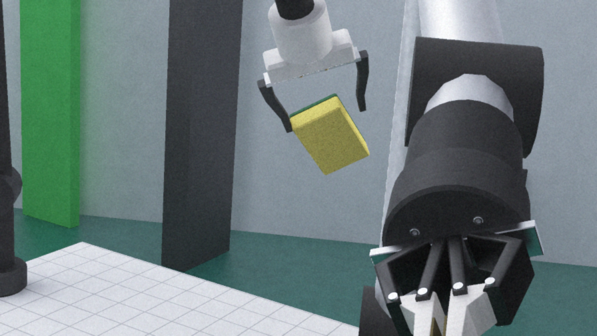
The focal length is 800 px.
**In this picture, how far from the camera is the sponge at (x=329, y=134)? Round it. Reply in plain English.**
It's 44 inches away.

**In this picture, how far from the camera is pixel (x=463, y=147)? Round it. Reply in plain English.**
It's 17 inches away.

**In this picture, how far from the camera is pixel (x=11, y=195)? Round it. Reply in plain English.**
It's 41 inches away.

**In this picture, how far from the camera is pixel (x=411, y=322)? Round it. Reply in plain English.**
It's 15 inches away.

